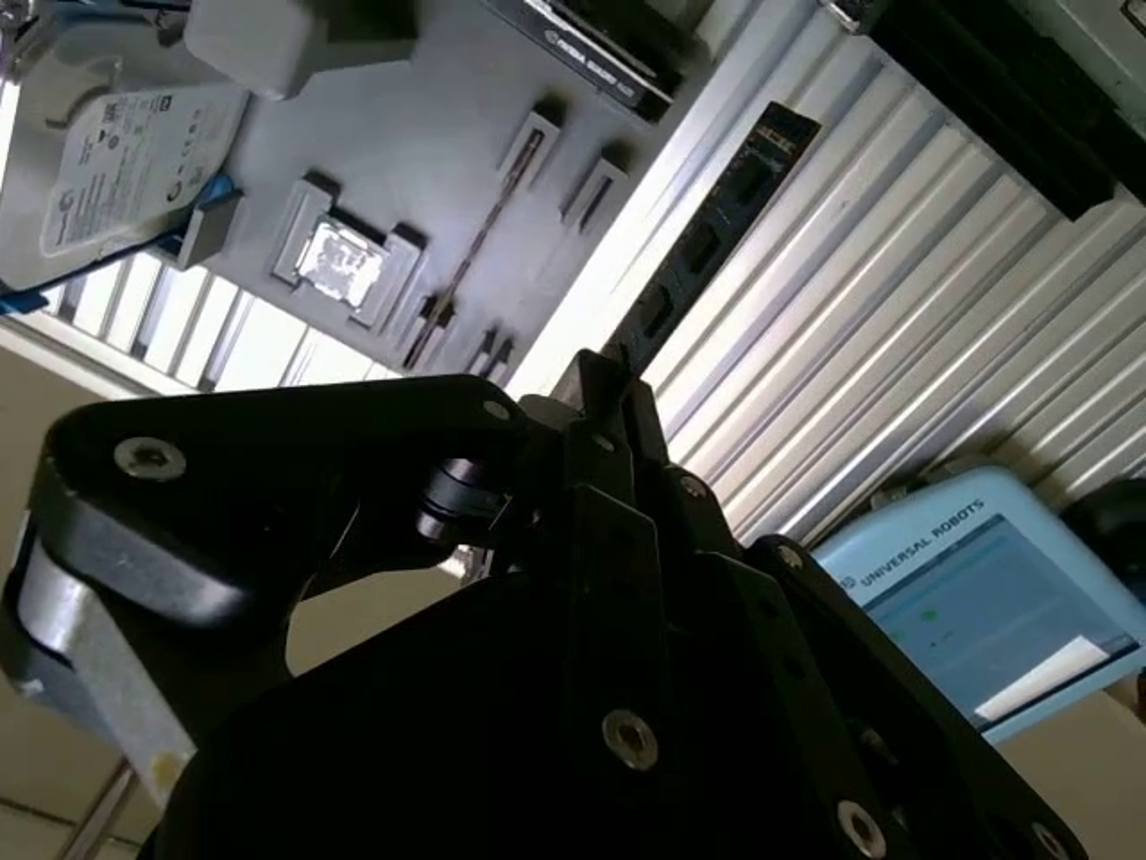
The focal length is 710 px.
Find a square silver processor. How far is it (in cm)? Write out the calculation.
Location: (341, 264)
Opposite edges: (307, 246), (376, 280)
Size in pixels = sqrt((376 - 307)**2 + (280 - 246)**2) = 77 px
Physical size ~ 3.6 cm
Distance = focal length * physical size / size in pixels = 710 * 3.6 / 77 = 33.2 cm
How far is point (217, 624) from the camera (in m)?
0.069
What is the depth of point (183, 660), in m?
0.067
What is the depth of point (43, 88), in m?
0.198
